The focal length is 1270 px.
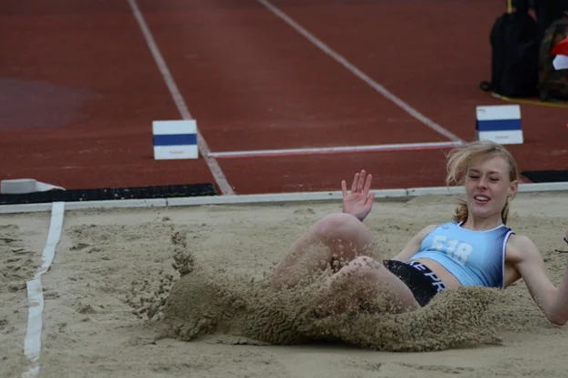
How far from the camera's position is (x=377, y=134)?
8966 millimetres

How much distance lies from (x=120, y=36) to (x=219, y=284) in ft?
32.9

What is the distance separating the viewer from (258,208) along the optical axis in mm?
6754

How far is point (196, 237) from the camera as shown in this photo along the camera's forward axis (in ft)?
20.1

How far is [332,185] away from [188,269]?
2.77 meters

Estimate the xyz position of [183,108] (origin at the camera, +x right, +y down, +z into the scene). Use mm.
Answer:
(-810, -653, 10275)

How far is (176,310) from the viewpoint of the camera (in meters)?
4.65

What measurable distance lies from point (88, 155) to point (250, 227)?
2.51m

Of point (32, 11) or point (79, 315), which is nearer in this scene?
point (79, 315)

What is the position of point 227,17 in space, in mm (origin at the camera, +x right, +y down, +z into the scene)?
(-705, -2132, 15773)

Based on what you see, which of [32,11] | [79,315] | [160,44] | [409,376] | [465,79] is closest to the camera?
[409,376]

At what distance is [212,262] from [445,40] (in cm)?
848

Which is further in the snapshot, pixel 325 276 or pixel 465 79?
pixel 465 79

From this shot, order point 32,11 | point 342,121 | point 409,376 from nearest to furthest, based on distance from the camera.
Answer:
point 409,376, point 342,121, point 32,11

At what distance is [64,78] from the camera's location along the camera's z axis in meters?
11.8

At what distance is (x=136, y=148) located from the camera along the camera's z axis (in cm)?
868

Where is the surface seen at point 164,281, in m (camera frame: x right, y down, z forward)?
(-0.45, 0.35, 4.81)

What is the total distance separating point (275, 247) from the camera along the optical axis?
5854 millimetres

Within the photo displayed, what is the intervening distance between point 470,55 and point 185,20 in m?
4.31

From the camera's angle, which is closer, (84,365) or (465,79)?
(84,365)

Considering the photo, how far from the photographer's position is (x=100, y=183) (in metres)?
7.61

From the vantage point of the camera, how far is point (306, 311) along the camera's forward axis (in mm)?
4388

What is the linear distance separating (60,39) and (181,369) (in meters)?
10.5
